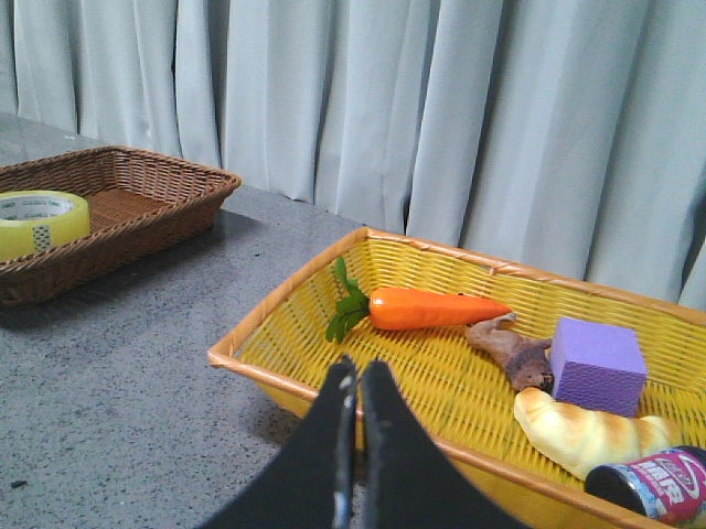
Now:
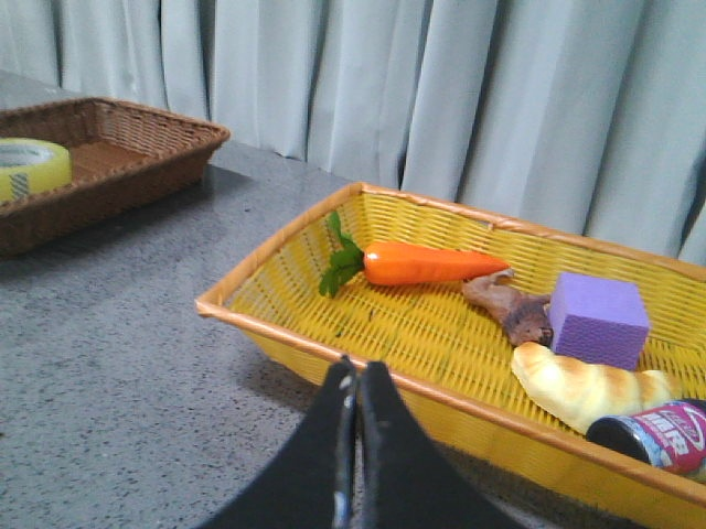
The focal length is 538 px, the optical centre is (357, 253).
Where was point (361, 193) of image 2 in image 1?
[366, 239]
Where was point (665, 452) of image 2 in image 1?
[660, 500]
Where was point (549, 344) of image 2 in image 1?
[550, 390]
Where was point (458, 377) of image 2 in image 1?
[461, 423]
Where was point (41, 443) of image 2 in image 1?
[62, 491]
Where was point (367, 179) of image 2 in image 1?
[373, 221]
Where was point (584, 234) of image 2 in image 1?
[584, 276]
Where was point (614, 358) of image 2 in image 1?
[614, 404]
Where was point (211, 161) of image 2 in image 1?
[222, 206]
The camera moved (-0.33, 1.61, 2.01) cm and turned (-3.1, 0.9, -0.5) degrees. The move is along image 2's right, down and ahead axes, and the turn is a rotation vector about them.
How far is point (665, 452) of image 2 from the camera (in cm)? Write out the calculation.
Match in image 1: (660, 500)
Lens distortion: small
With the camera's turn undone = (660, 500) rotated by (3.1, -0.9, 0.5) degrees = (640, 466)
Parallax in x = 640 - 665 = -25 px
Pixels from centre = 640 - 357 = 283 px
Depth = (focal length · move right - pixels from centre · move ahead) / parallax = (538 · (-0.33) - 283 · 2.01) / (-25) = (-177.54 - 568.83) / (-25) = -746.37 / (-25) = 29.9 cm
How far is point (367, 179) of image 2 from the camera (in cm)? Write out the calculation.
Match in image 1: (373, 221)
Lens distortion: small
With the camera's turn undone = (373, 221) rotated by (3.1, -0.9, 0.5) degrees = (365, 192)
Parallax in y = 192 - 179 = 13 px
Pixels from centre = 192 - 253 = -61 px
Depth = (focal length · move down - pixels from centre · move ahead) / parallax = (538 · 1.61 - (-61) · 2.01) / 13 = (866.18 - (-122.61)) / 13 = 988.79 / 13 = 76.1 cm
